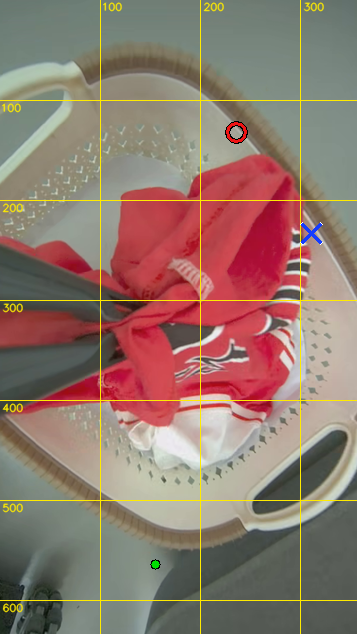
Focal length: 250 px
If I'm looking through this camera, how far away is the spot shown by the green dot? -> The spot shown by the green dot lies at roughly 36.2 centimeters from the camera.
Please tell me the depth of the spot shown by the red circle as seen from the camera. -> The picture puts the spot shown by the red circle at a depth of 15.4 centimeters.
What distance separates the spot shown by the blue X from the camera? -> Looking through the camera, the spot shown by the blue X is about 17.3 centimeters away.
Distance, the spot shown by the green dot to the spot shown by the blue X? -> Measured in 3D, the distance from the spot shown by the green dot to the spot shown by the blue X is 48.9 centimeters.
